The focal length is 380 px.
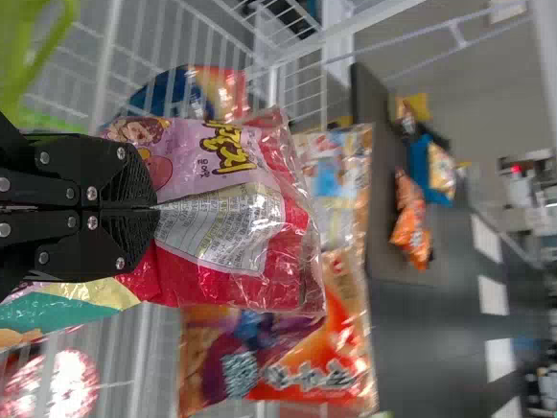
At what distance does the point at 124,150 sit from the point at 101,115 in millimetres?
247

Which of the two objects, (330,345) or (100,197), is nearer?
(100,197)

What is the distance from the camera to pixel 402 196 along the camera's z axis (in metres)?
1.346

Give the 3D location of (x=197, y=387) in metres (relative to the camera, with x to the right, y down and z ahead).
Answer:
(-0.079, 0.177, 0.373)

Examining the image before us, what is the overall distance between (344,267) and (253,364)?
0.438 ft

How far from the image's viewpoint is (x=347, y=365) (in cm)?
36.3

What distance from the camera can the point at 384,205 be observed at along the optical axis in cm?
129.3

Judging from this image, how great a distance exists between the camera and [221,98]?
526 millimetres

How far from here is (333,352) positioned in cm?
36.2

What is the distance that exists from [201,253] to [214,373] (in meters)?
0.239

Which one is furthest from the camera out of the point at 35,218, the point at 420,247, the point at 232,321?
the point at 420,247

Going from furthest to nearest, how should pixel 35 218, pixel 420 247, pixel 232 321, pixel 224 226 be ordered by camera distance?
1. pixel 420 247
2. pixel 232 321
3. pixel 224 226
4. pixel 35 218

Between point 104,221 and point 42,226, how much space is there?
0.031m

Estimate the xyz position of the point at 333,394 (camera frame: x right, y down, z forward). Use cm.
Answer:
(5.2, 17.8, 36.0)

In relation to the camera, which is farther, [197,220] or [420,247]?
[420,247]

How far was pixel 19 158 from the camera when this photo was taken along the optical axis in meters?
0.106

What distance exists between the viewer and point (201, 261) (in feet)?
0.577

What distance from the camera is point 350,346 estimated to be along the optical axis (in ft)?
1.200

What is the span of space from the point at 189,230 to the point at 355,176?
0.280 metres

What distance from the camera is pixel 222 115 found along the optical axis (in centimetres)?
52.2

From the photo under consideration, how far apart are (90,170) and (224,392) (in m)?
0.305

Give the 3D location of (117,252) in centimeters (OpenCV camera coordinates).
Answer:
(-6.1, 1.7, 14.5)

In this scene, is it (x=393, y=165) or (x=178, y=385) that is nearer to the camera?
(x=178, y=385)
